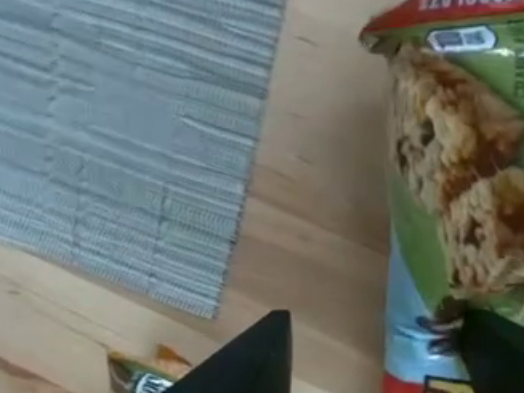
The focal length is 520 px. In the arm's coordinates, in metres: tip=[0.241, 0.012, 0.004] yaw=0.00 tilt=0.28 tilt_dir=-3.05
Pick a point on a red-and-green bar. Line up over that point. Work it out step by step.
Red-and-green bar: at (478, 239)
Going straight down, the gripper lands at: (387, 323)
Error right in the image: about 0.016 m
Error up in the image: about 0.024 m
Image right, in the arm's axes = (cos(yaw), sin(yaw)) = (cos(0.00), sin(0.00)) = (1.000, 0.000)
Image up, in the arm's axes = (-sin(yaw), cos(yaw)) = (0.000, 1.000)
Move = error right * image right + error up * image up = 0.016 * (1.000, 0.000) + 0.024 * (0.000, 1.000) = (0.016, 0.024) m
New position = tip + move = (0.241, 0.012) + (0.016, 0.024) = (0.257, 0.036) m
Distance to move = sqrt(0.016^2 + 0.024^2) = 0.029 m
Already lined up (within 0.02 m)? 0.029 >= 0.02, so no
